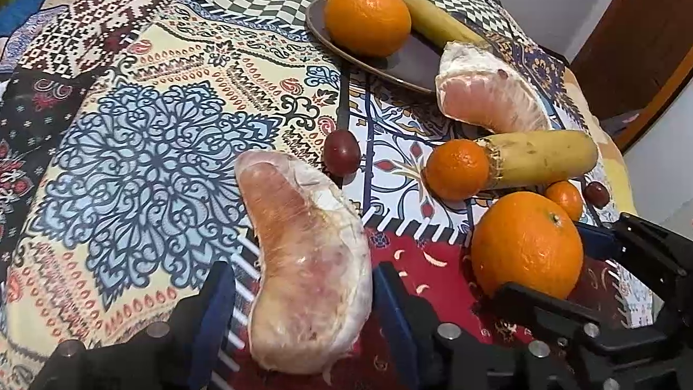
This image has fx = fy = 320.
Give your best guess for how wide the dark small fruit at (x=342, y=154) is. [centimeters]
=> 1.9 centimeters.
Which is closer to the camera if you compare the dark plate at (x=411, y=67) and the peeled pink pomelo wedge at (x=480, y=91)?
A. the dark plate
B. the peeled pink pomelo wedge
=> B
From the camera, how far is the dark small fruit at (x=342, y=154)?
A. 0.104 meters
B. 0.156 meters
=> B
